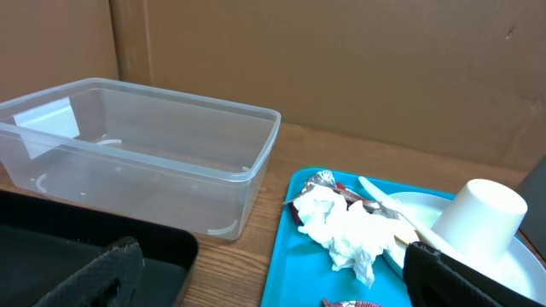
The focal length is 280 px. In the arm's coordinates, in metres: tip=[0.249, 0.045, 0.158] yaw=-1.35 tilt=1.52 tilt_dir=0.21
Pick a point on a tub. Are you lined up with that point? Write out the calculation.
Tub: at (136, 145)
Spot straight below the gripper: below the image
Offset right in the image ≈ -0.212 m
Offset up in the image ≈ 0.352 m
Image right, in the arm's axes = (cos(yaw), sin(yaw)) = (cos(-1.35), sin(-1.35)) = (0.219, -0.976)
Image up, in the arm's axes = (-sin(yaw), cos(yaw)) = (0.976, 0.219)
Move = offset right × image right + offset up × image up = -0.212 × (0.219, -0.976) + 0.352 × (0.976, 0.219) = (0.297, 0.284) m
Target = tip + move = (0.249, 0.045) + (0.297, 0.284) = (0.546, 0.329) m
Length of the move = √(0.297² + 0.284²) = 0.411 m
Lined up (within 0.02 m)? 0.411 ≥ 0.02, so no
